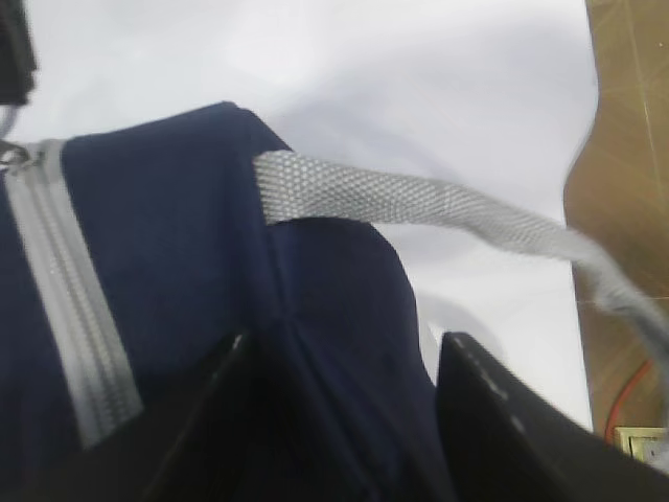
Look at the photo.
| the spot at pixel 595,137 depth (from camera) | 103.7 centimeters. |
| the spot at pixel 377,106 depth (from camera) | 33.6 centimeters. |
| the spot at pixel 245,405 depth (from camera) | 11.1 centimeters. |
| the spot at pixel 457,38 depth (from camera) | 32.7 centimeters. |
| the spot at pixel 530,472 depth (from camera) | 6.9 centimeters. |
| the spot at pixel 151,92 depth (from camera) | 41.2 centimeters. |
